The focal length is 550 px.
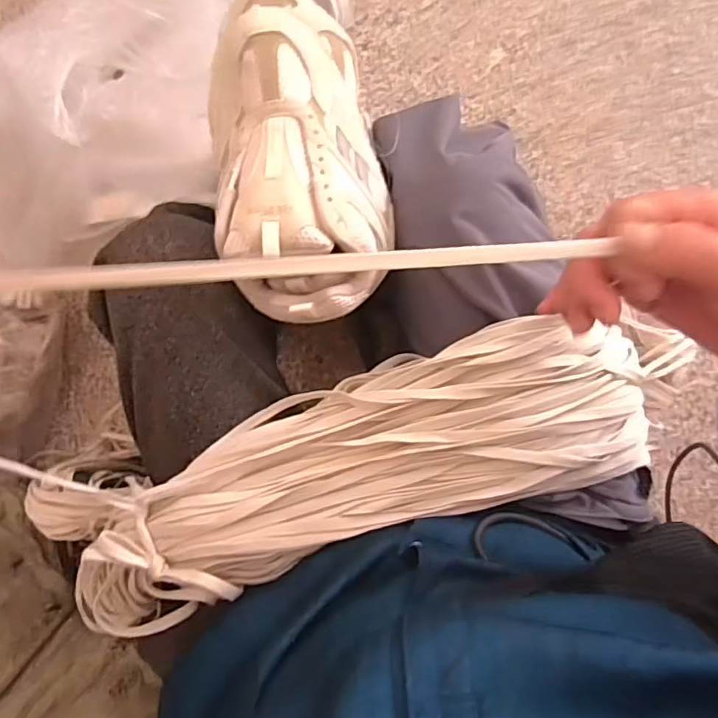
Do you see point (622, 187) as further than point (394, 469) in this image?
Yes

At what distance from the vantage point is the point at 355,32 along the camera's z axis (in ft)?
2.86

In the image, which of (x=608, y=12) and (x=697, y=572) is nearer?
(x=697, y=572)

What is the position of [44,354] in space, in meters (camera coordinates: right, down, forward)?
(-0.424, -0.006, 0.742)

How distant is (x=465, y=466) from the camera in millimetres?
366

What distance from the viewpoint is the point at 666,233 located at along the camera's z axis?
0.779ft

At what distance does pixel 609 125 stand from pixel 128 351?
0.80m

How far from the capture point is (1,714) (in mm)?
578

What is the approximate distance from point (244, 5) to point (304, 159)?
0.561ft

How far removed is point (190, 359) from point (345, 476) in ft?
0.46

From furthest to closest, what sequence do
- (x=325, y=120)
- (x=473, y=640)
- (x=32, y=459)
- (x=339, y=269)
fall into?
(x=32, y=459) → (x=325, y=120) → (x=339, y=269) → (x=473, y=640)

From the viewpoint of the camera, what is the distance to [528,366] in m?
0.37

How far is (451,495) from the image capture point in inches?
14.35

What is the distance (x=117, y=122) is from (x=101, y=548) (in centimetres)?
37.4

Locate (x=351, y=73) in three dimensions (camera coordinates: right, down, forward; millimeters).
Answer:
(-7, -239, 461)

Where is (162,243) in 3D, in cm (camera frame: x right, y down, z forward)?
(-14.1, -8.3, 39.6)

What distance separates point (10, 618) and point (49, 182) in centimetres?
48.2

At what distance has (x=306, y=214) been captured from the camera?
0.36m

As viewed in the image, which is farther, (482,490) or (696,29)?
(696,29)

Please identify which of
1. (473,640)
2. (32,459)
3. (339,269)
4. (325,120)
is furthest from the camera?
(32,459)

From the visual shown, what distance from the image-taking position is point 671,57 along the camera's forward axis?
2.864ft

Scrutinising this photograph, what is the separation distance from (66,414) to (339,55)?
2.214ft

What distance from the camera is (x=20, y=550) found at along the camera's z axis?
684 mm
